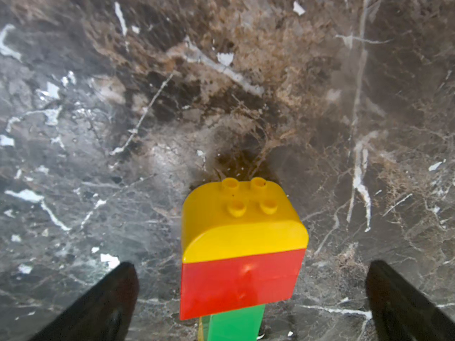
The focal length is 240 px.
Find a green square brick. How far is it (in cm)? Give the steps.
Location: (230, 328)
Endpoints: (203, 337), (260, 325)
Size in pixels = √((260 - 203)² + (337 - 325)²) = 58 px
Actual size ≈ 3.4 cm
Distance = focal length × actual size / size in pixels = 240 × 3.4 / 58 = 14.1 cm
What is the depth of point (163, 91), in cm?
10.5
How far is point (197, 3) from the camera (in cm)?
9.5
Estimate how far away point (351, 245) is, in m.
0.191
